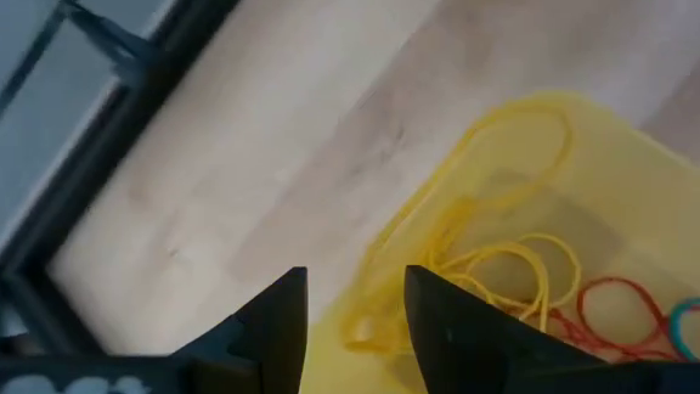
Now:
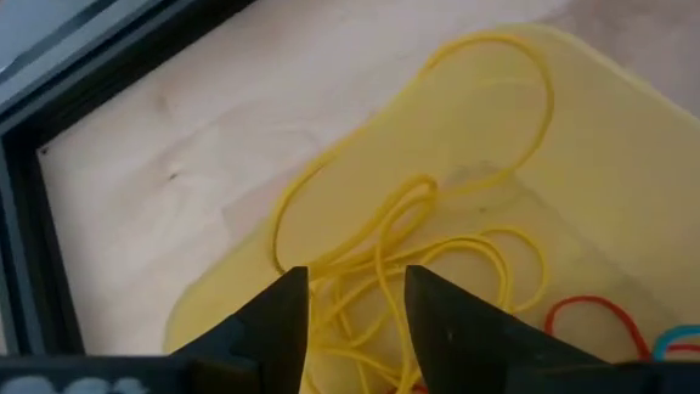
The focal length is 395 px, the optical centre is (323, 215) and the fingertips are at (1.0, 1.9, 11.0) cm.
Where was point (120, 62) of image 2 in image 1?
[90, 174]
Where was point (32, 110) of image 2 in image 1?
[33, 240]
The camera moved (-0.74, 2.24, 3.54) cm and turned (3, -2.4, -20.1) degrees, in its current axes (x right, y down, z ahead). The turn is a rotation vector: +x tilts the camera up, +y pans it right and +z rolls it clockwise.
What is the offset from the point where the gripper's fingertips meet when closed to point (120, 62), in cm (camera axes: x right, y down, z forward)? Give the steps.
Match in image 1: (90, 174)
Lens distortion: small
With the camera's turn undone = (90, 174) rotated by (-3, 2.4, 20.1) degrees = (137, 123)
Shift in y = 123 − 62 = 61 px
Pixels from centre = 123 − 215 = -92 px
Depth = (focal length × move down − pixels from centre × move ahead) / shift = (395 × 2.24 − (-92) × 3.54) / 61 = (884.8 − (-325.68)) / 61 = 1210.48 / 61 = 19.8 cm
Right of the camera ≈ -10.3 cm
Down from the camera ≈ -7.8 cm
From the fingertips = (right, down, depth) − fingertips = (-10.3, -7.8, 19.8) − (1.0, 1.9, 11.0) = (-11.3, -9.7, 8.8) cm
Between the fingers? no
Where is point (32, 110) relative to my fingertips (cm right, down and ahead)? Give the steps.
Match in image 1: (33, 240)
Lens distortion: small
With the camera's turn undone = (33, 240) rotated by (-3, 2.4, 20.1) degrees = (63, 164)
Shift in y = 164 − 110 = 54 px
Pixels from centre = 164 − 215 = -51 px
Depth = (focal length × move down − pixels from centre × move ahead) / shift = (395 × 2.24 − (-51) × 3.54) / 54 = (884.8 − (-180.54)) / 54 = 1065.34 / 54 = 19.7 cm
Right of the camera ≈ -14.7 cm
Down from the camera ≈ -5.4 cm
From the fingertips = (right, down, depth) − fingertips = (-14.7, -5.4, 19.7) − (1.0, 1.9, 11.0) = (-15.7, -7.3, 8.7) cm
Between the fingers? no
